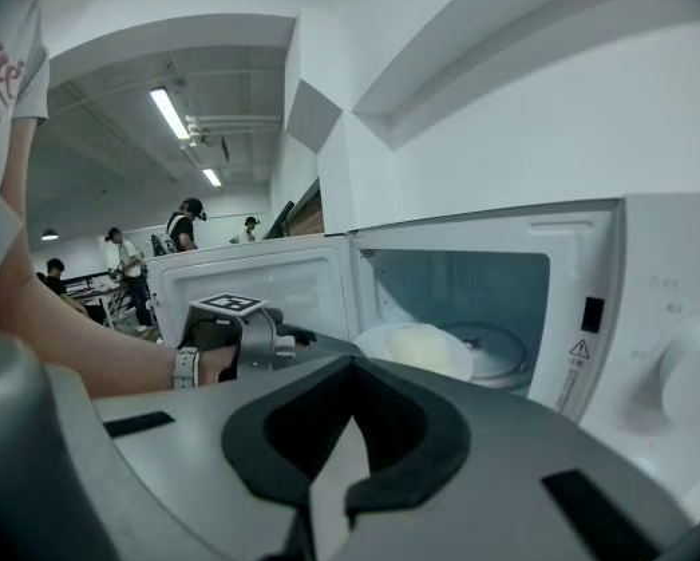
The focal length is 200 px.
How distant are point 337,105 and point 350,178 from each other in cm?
30.0

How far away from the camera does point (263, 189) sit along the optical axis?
4488mm

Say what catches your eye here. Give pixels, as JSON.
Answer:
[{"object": "round knob", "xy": [695, 378]}, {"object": "glass turntable", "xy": [507, 351]}]

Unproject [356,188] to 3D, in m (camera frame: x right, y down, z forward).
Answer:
(0.023, -0.328, 0.670)

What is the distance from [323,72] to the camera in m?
0.542

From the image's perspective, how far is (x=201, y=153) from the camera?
3.115 meters

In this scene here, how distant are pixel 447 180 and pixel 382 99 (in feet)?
1.266

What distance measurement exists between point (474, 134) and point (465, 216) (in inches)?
18.06

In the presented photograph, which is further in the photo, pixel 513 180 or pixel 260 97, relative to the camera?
pixel 260 97

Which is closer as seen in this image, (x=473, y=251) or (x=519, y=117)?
(x=473, y=251)

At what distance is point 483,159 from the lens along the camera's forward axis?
39.4cm

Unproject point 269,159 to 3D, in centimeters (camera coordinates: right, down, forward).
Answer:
(-187.5, -272.9, 398.0)

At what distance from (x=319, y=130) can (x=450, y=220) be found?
3.013 feet

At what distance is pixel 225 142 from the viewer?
3.025 m

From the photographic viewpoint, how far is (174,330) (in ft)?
0.920

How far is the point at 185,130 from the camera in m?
2.106

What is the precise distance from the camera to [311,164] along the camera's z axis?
4.571ft

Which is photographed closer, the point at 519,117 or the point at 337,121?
the point at 519,117
